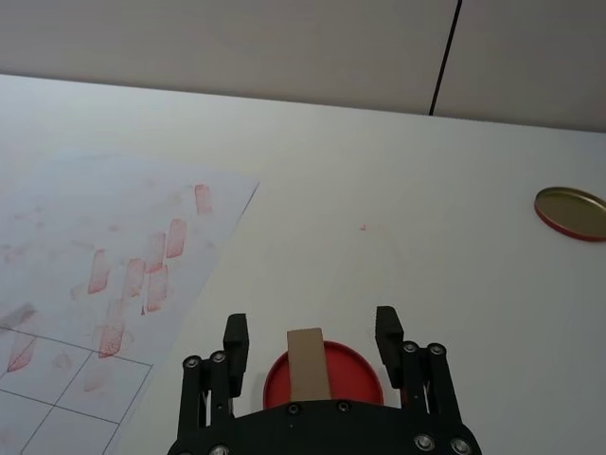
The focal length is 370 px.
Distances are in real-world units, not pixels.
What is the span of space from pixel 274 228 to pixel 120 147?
203mm

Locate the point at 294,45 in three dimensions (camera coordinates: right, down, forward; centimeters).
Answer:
(-0.7, -20.5, 41.9)

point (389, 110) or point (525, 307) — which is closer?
point (525, 307)

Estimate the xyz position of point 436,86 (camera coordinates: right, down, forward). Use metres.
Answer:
(0.154, -0.160, 0.422)

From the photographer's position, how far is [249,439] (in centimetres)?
10.2

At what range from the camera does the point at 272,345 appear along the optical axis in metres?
0.240

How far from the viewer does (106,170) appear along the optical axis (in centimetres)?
36.4

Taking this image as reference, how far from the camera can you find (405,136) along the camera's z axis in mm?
406

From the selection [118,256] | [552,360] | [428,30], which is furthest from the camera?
[428,30]

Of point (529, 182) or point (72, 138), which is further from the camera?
point (72, 138)

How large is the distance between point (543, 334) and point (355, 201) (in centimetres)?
17.2

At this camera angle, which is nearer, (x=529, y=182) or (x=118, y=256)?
(x=118, y=256)

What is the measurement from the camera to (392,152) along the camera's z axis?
385 millimetres

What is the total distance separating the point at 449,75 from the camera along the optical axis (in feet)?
1.344

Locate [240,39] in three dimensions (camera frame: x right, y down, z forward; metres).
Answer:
(-0.068, -0.216, 0.424)

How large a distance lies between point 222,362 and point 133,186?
258mm

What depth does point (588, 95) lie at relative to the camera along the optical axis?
398 millimetres

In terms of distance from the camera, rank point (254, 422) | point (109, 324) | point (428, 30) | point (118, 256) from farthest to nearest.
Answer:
point (428, 30) → point (118, 256) → point (109, 324) → point (254, 422)

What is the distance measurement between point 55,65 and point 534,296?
59.9 centimetres

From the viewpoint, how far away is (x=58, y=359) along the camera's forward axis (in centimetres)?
23.2

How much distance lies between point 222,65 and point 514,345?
0.415 m

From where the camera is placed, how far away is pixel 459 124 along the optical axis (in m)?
0.422

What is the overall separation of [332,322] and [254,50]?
33.2cm
